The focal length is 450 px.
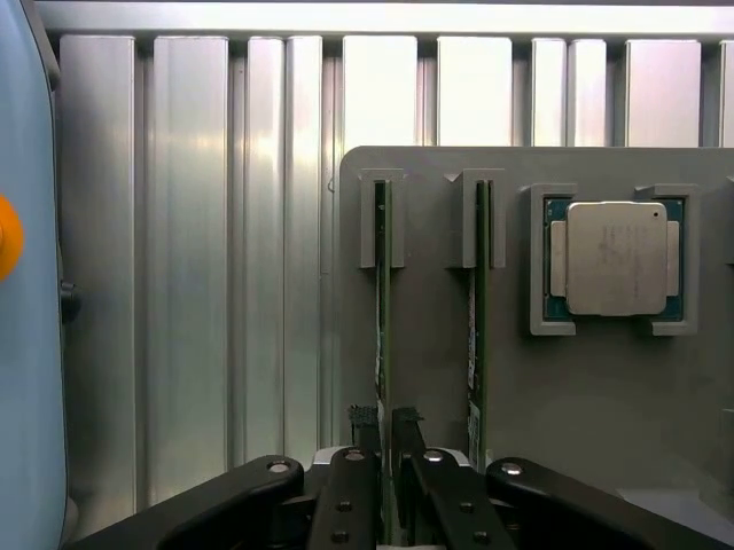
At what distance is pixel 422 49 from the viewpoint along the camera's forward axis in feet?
0.636

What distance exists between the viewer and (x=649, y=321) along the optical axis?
0.570ft

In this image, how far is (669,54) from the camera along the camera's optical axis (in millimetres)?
189

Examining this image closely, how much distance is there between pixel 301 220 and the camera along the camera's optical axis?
0.629 ft

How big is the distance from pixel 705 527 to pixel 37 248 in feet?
0.857

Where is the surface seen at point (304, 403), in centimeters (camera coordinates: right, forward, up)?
(-2.6, 19.3, -5.3)

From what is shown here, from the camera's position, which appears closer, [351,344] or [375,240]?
[375,240]

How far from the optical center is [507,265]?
181 millimetres

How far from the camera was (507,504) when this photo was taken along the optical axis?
94 mm

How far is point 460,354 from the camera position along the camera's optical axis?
0.183 meters

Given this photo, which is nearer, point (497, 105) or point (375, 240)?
point (375, 240)

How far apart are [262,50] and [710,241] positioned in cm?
20.2

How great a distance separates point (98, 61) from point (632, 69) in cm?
22.6

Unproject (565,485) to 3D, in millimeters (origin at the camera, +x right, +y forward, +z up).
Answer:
(41, 92, -42)

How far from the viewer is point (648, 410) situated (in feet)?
0.603

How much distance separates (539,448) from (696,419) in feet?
0.217

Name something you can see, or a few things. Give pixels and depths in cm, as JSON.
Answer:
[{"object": "silver processor", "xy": [616, 258], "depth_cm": 16.8}, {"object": "grey holder", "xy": [437, 344], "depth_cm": 18.3}]
